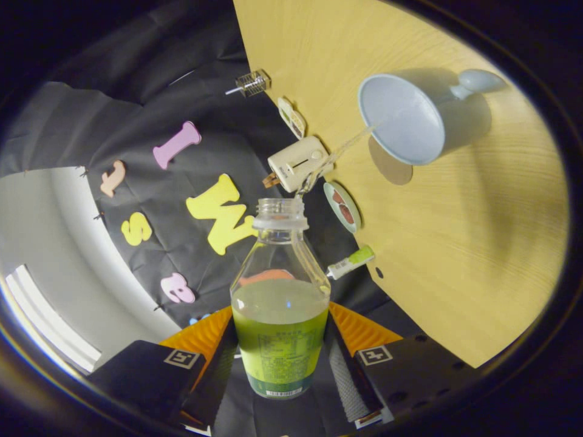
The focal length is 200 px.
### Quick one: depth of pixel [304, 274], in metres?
0.100 m

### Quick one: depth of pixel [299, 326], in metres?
0.088 m

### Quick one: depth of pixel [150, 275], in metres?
0.978 m

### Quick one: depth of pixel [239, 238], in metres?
0.895 m

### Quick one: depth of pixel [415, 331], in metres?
0.585 m

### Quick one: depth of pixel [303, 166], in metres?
0.512 m

